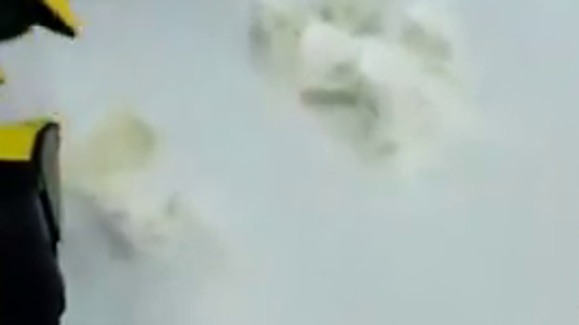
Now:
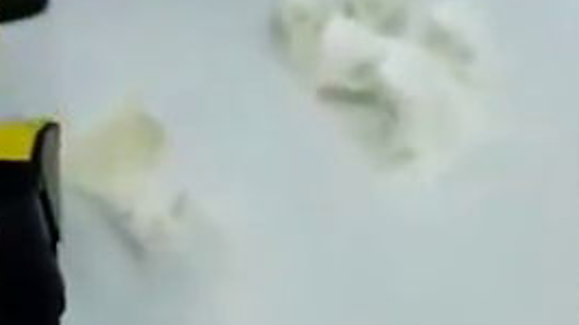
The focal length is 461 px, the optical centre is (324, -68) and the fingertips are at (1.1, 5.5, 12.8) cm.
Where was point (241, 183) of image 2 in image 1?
[231, 184]
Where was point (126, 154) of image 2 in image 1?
[118, 157]
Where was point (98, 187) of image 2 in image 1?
[93, 188]
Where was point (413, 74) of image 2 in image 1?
[390, 72]
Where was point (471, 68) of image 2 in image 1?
[450, 64]
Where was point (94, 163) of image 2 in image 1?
[88, 166]
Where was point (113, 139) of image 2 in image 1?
[105, 143]
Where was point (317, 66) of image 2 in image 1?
[298, 70]
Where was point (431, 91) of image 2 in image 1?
[409, 86]
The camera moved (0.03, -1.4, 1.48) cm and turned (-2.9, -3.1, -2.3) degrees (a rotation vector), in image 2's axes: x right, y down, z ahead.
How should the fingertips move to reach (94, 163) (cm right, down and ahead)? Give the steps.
Same point in image 1: (88, 166)
Lens distortion: large, but it mostly cancels out here
With the camera's turn undone = (88, 166) rotated by (2.9, 3.1, 2.3) degrees = (115, 123)
Disparity in y = 123 − 163 = -40 px
Pixels from centre = 123 − (-68) = 191 px
Depth = (focal length × move down − pixels from centre × move ahead) / disparity = (461 × (-1.4) − 191 × 1.48) / (-40) = (-645.4 − 282.68) / (-40) = -928.08 / (-40) = 23.2 cm
Right of the camera ≈ -14.2 cm
Down from the camera ≈ 14.3 cm
Offset = (right, down, depth) − fingertips = (-14.2, 14.3, 23.2) − (1.1, 5.5, 12.8) = (-15.3, 8.8, 10.4) cm
If I closed now, would that point be between the fingertips? no
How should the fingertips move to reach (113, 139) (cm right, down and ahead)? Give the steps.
Same point in image 1: (105, 143)
Lens distortion: large, but it mostly cancels out here
With the camera's turn undone = (105, 143) rotated by (2.9, 3.1, 2.3) degrees = (132, 103)
Disparity in y = 103 − 139 = -36 px
Pixels from centre = 103 − (-68) = 171 px
Depth = (focal length × move down − pixels from centre × move ahead) / disparity = (461 × (-1.4) − 171 × 1.48) / (-36) = (-645.4 − 253.08) / (-36) = -898.48 / (-36) = 25.0 cm
Right of the camera ≈ -13.5 cm
Down from the camera ≈ 13.3 cm
Offset = (right, down, depth) − fingertips = (-13.5, 13.3, 25.0) − (1.1, 5.5, 12.8) = (-14.6, 7.8, 12.2) cm
If I closed now, would that point be between the fingertips? no
